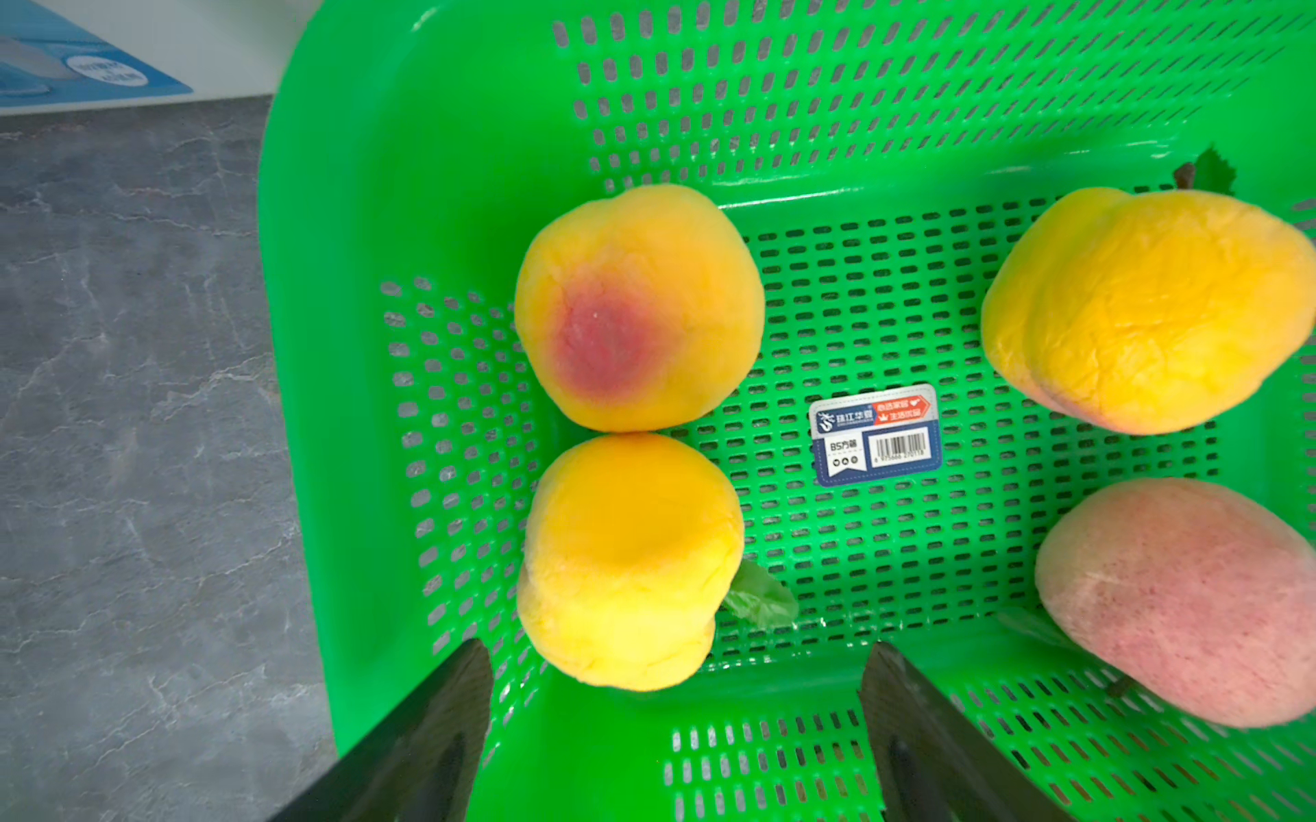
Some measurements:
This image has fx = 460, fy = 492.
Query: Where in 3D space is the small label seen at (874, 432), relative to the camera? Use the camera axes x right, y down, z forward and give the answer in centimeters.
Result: (8.9, 1.0, 19.6)
